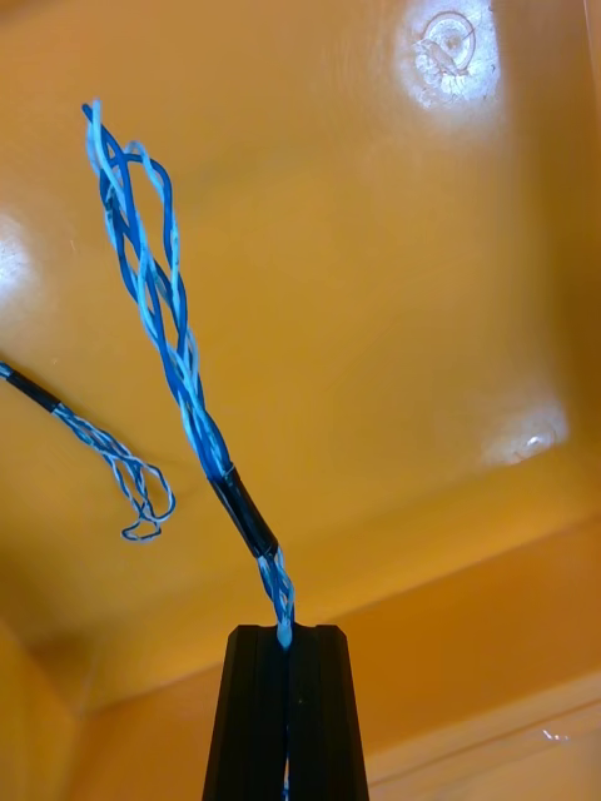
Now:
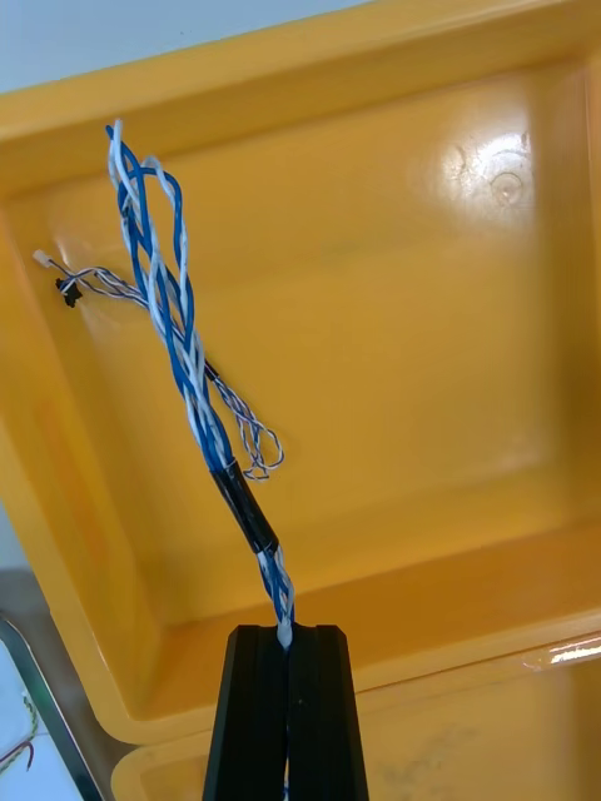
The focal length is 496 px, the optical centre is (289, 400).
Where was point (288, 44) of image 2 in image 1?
out of view
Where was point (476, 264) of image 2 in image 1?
[416, 175]
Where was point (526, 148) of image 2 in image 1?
out of view
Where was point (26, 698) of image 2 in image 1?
out of view
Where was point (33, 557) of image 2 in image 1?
out of view
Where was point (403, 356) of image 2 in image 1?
[327, 331]
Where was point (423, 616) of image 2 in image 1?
[404, 679]
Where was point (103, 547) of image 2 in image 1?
out of view
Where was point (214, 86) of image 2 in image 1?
out of view
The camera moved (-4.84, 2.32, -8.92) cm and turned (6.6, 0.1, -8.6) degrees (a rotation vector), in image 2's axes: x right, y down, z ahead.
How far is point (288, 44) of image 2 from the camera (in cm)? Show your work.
Same point in image 1: out of view, so can't triangulate
Estimated depth ≈ 18.0 cm
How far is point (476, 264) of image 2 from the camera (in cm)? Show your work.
Same point in image 1: (416, 175)
Lens distortion: small
With the camera's turn undone = (416, 175) rotated by (-6.6, -0.1, 8.6) degrees = (437, 261)
Shift in x = 437 − 476 = -39 px
Pixels from centre = 437 − 289 = 148 px
Depth = (focal length × move right − pixels from centre × move ahead) / shift = (496 × (-4.84) − 148 × (-8.92)) / (-39) = (-2400.64 − (-1320.16)) / (-39) = -1080.48 / (-39) = 27.7 cm
